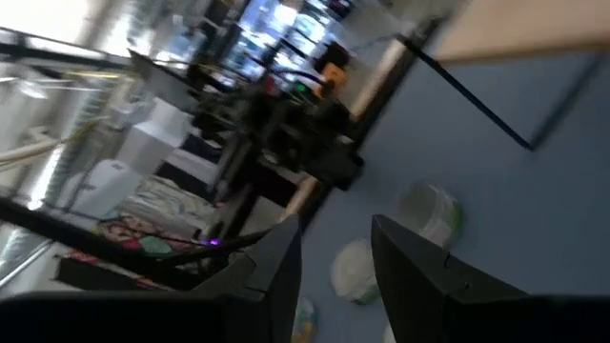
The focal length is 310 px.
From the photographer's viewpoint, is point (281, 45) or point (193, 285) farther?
point (281, 45)

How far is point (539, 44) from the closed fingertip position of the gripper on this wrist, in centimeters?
16.0

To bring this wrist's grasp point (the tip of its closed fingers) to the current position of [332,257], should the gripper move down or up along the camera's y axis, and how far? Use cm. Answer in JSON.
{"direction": "down", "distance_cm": 12.3}

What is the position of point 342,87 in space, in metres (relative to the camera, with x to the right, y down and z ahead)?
(0.428, -1.030, 3.681)

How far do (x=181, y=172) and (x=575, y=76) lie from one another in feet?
16.668

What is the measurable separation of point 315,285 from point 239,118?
0.301m

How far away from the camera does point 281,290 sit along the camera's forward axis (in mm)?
70

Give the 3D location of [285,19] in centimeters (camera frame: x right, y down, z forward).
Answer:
(-27.4, -198.5, 396.2)

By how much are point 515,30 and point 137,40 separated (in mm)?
4523

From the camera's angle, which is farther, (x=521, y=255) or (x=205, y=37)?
(x=205, y=37)

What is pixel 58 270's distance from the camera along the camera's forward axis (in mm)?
2807

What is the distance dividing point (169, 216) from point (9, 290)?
2.093 m

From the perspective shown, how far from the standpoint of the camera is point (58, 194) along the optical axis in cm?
418.2

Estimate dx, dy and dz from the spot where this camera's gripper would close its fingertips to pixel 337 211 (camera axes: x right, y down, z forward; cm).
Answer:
(4.9, 5.4, 47.8)

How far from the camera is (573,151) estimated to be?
271 millimetres

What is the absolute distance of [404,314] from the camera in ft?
0.260

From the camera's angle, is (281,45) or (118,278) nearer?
(118,278)

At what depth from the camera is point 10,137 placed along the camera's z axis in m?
3.362

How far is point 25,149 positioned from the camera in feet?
11.667

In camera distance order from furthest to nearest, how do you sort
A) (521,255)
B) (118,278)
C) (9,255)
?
(9,255) → (118,278) → (521,255)

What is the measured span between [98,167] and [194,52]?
2220 millimetres

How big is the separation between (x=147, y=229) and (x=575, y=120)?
4.187 m

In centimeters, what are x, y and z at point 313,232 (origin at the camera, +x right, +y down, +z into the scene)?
(1.3, 12.0, 63.4)

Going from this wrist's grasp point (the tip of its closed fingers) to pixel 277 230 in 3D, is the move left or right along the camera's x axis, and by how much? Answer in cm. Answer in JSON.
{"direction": "left", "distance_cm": 1.9}

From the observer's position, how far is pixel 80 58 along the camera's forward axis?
7.486 feet

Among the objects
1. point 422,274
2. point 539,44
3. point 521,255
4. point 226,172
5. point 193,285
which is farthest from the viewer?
point 226,172

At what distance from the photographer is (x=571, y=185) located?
0.259 meters
